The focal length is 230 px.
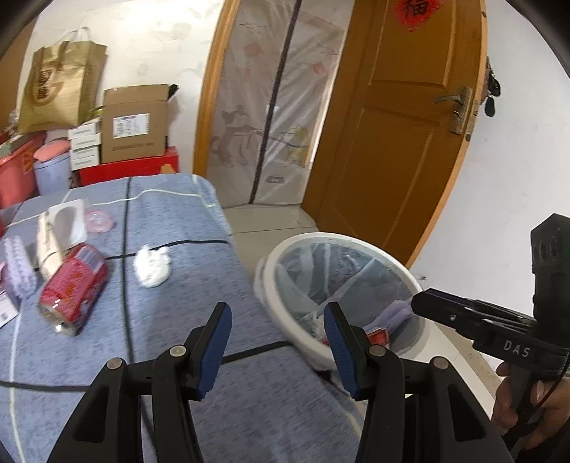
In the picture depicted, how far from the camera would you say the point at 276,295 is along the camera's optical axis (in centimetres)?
23.6

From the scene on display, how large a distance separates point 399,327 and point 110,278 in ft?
1.302

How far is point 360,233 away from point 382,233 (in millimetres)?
162

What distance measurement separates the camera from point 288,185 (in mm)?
1589

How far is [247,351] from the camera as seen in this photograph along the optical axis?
0.560 feet

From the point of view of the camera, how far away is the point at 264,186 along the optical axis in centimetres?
151.4

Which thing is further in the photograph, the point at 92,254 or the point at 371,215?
the point at 371,215

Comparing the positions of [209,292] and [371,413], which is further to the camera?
[209,292]

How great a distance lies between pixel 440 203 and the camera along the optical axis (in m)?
0.598

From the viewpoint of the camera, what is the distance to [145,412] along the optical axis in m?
0.098

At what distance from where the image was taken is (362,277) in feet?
1.261

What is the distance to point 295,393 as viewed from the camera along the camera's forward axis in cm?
14.8

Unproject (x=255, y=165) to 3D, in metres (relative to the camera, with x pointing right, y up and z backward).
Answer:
(-0.187, 0.421, -1.390)

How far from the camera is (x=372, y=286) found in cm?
37.4

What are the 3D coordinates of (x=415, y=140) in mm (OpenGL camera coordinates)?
(487, 348, -693)

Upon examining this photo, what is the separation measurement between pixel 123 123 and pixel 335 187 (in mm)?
1120

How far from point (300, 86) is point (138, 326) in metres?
1.450

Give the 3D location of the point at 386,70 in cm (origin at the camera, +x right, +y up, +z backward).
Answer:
(48.7, 78.3, -79.5)

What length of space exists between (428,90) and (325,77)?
2.736 feet

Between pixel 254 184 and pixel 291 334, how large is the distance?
4.456 ft

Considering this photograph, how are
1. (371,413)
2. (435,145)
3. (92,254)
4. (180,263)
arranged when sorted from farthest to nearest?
(435,145)
(180,263)
(92,254)
(371,413)

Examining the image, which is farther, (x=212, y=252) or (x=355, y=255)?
(x=355, y=255)

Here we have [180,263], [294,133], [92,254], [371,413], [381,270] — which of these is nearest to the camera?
[371,413]
